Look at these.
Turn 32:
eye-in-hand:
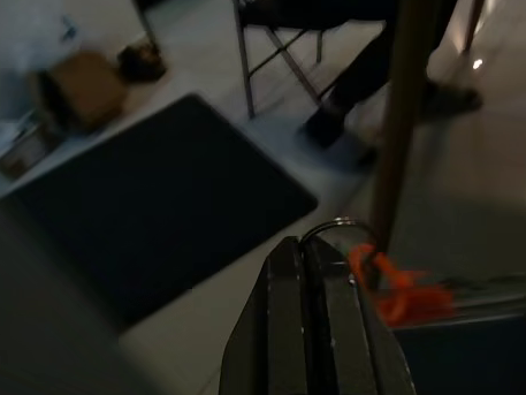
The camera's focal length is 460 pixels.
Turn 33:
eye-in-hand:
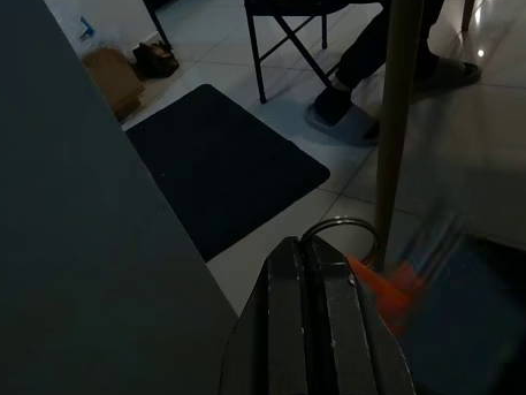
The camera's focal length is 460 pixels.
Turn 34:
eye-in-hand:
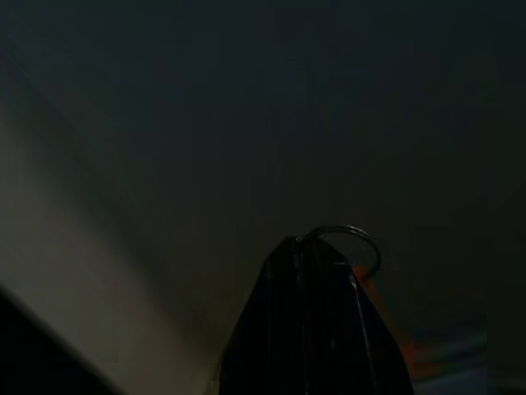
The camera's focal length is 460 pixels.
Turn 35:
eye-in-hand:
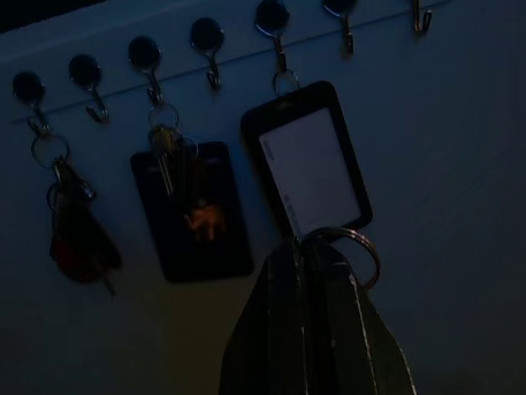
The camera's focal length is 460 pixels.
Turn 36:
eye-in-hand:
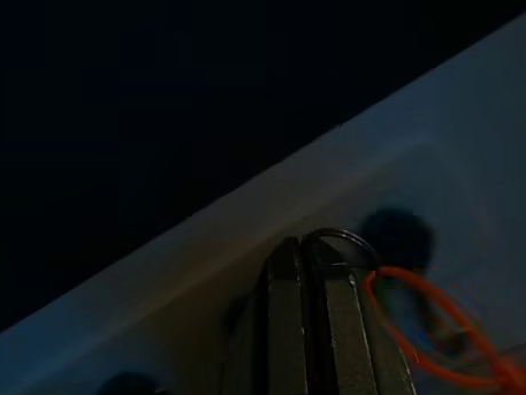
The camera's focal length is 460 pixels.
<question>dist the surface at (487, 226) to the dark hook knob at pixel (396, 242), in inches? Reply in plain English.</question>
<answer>The direct distance between the surface at (487, 226) and the dark hook knob at pixel (396, 242) works out to 1.1 in.</answer>
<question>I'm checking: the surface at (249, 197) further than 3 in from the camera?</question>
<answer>yes</answer>
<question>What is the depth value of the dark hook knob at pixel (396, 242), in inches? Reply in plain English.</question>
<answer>From the lens, the dark hook knob at pixel (396, 242) is about 4.8 in away.</answer>
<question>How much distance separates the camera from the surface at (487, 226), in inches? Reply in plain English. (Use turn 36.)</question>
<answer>Relative to the camera, the surface at (487, 226) sits at a depth of 5.1 in.</answer>
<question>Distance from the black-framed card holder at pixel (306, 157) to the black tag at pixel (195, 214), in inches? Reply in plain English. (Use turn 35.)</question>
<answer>distance from the black tag at pixel (195, 214) to the black-framed card holder at pixel (306, 157) is roughly 2.9 in</answer>
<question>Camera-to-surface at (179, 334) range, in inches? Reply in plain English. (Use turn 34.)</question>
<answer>The z-distance from the camera to the surface at (179, 334) is 34.4 in.</answer>
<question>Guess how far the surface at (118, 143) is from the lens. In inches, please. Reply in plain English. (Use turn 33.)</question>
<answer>The surface at (118, 143) is at a depth of 14.7 in.</answer>
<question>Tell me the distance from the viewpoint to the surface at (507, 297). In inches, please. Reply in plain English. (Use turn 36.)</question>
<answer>From the lens, the surface at (507, 297) is about 4.7 in away.</answer>
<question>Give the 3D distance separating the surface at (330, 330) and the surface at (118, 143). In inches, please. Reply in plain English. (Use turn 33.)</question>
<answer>As the crow flies, the surface at (330, 330) to the surface at (118, 143) is 13.0 in.</answer>
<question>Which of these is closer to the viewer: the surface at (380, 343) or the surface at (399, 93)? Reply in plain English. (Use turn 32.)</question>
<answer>Between the surface at (380, 343) and the surface at (399, 93), the lens is nearest to the surface at (380, 343).</answer>
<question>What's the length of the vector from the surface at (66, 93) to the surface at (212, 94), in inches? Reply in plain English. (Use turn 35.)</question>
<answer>From the surface at (66, 93) to the surface at (212, 94) it is 3.2 in.</answer>
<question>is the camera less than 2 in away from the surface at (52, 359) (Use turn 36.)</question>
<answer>no</answer>
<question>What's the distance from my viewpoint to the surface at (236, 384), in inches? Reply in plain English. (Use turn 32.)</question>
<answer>The distance from the camera to the surface at (236, 384) is 2.8 in.</answer>
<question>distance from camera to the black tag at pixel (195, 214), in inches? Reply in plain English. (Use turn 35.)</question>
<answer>The camera sees the black tag at pixel (195, 214) at a depth of 10.8 in.</answer>
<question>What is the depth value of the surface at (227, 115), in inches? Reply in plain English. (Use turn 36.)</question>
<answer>The z-distance from the camera to the surface at (227, 115) is 5.1 in.</answer>
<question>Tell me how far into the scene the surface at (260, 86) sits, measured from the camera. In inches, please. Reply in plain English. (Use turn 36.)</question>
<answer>The scene depth at the surface at (260, 86) is 5.1 in.</answer>
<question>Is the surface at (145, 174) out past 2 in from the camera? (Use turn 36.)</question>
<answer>yes</answer>
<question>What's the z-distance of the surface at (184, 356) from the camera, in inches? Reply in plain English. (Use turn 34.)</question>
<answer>The surface at (184, 356) has a depth from the camera of 34.8 in.</answer>
